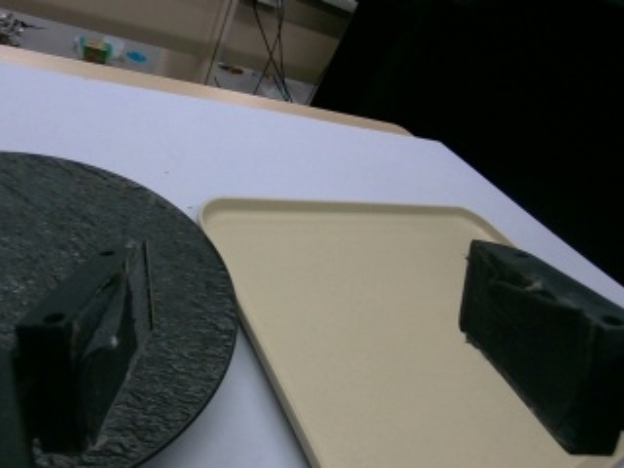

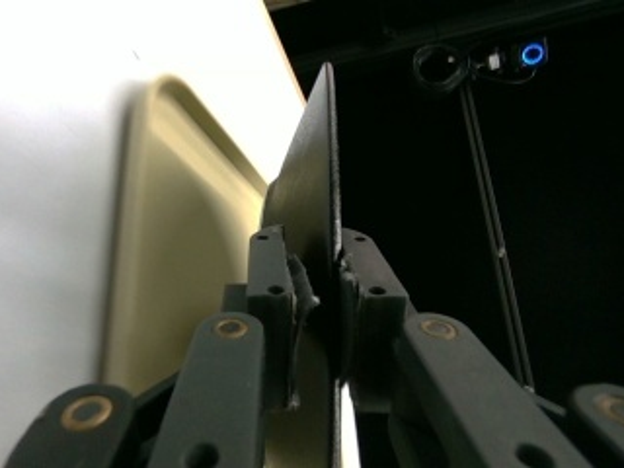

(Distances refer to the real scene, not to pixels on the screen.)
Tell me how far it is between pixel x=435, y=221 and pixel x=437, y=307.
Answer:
9.7 inches
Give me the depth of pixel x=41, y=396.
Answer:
4.7 inches
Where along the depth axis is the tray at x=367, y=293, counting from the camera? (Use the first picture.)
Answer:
13.4 inches
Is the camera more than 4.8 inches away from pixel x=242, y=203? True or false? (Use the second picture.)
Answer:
True
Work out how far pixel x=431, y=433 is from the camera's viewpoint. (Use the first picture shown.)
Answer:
10.1 inches
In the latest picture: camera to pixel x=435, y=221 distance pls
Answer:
49.8 inches
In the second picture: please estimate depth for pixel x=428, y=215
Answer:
50.0 inches
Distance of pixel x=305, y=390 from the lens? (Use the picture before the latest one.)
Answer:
9.4 inches
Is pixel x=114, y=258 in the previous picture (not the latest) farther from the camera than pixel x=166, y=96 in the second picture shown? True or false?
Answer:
False
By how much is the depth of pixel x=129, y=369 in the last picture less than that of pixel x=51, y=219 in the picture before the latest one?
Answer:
3.0 inches
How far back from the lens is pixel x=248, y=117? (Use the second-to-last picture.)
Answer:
20.2 inches
